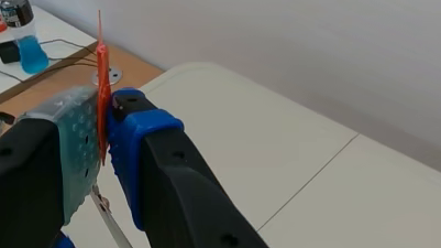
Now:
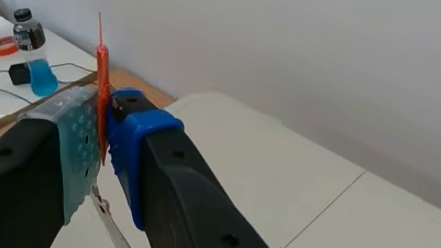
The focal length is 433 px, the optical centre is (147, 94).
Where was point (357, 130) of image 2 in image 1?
[350, 95]
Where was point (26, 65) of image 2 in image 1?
[16, 43]
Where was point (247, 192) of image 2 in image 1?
[239, 159]
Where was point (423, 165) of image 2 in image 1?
[417, 128]
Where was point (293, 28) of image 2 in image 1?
out of view
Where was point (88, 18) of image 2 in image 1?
out of view
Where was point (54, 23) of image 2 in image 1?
out of view
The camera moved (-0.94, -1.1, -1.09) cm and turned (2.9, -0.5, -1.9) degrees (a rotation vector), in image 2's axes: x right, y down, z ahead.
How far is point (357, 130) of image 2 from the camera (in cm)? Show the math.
Match in image 1: (350, 95)
Lens distortion: small
Corrected for the turn = (350, 95) rotated by (-2.9, 0.5, 1.9) degrees = (354, 124)
Disparity in y = 124 - 130 = -6 px, too small to triangulate
Estimated depth ≈ 65.3 cm
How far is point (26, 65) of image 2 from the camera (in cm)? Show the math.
Match in image 1: (16, 43)
Lens distortion: small
Corrected for the turn = (16, 43) rotated by (-2.9, 0.5, 1.9) degrees = (22, 61)
Disparity in x = 22 - 26 = -4 px, too small to triangulate
Estimated depth ≈ 112.6 cm
